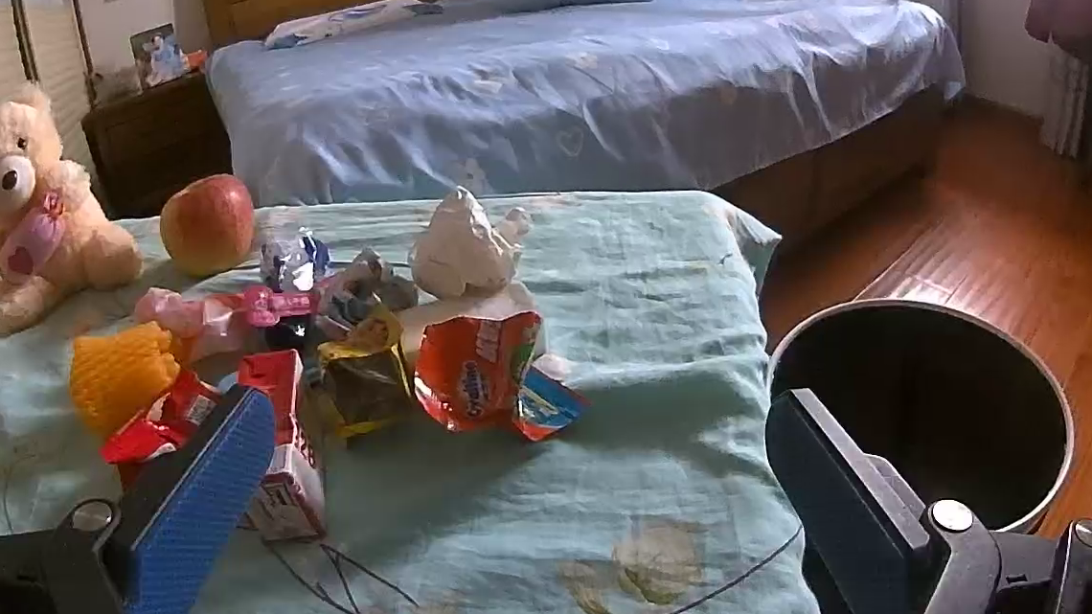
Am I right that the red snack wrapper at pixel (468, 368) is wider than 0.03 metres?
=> Yep
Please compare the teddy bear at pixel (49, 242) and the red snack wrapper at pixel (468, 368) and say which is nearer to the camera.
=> The red snack wrapper
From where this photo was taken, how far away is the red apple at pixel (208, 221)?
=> Around 450 millimetres
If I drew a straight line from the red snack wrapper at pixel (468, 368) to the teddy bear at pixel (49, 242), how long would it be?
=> Around 440 millimetres
